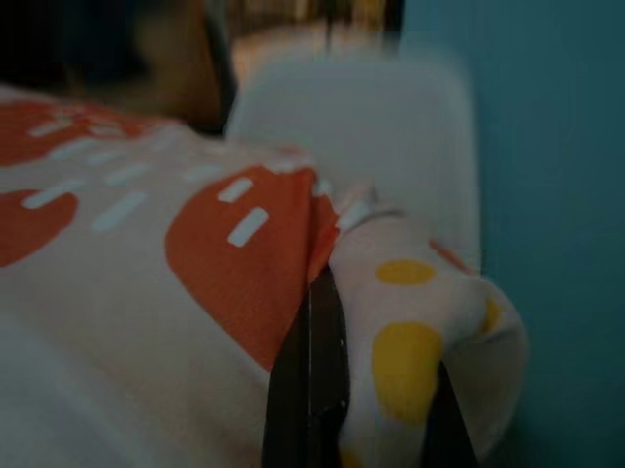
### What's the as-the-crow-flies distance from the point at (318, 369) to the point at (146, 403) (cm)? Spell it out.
four centimetres

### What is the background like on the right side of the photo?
A plain blue-teal surface

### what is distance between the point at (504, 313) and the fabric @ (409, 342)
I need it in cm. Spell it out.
three centimetres

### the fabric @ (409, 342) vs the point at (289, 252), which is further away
the point at (289, 252)

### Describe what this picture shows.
A dark gripper is pinching a pale cloth printed with orange-red and yellow shapes, with a blurry whitish object and a blue-teal surface behind it.

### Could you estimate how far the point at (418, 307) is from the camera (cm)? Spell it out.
seven centimetres

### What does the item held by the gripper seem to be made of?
Soft fabric

